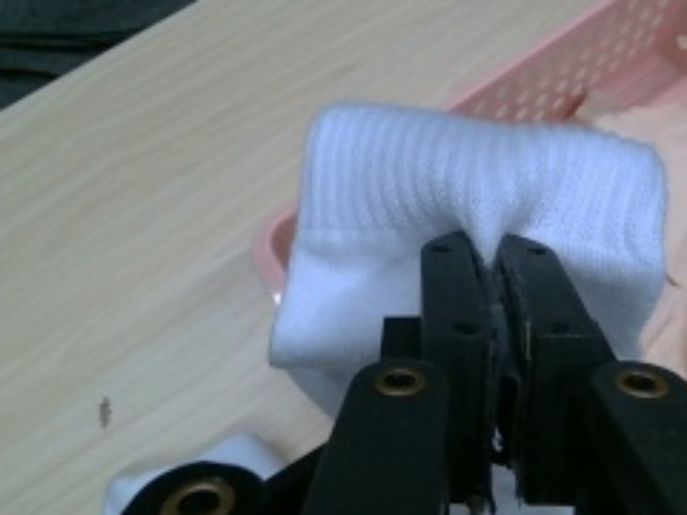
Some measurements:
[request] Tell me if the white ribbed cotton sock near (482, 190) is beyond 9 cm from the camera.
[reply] yes
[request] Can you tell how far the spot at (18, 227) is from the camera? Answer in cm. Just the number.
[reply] 40.3
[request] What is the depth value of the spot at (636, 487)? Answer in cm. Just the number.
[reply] 5.8
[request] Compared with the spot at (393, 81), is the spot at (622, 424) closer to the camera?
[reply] yes
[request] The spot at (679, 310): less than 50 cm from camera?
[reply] yes
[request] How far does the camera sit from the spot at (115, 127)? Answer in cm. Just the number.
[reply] 42.0
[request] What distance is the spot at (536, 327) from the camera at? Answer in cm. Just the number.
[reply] 7.9
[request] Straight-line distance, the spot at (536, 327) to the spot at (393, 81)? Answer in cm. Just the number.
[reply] 34.3
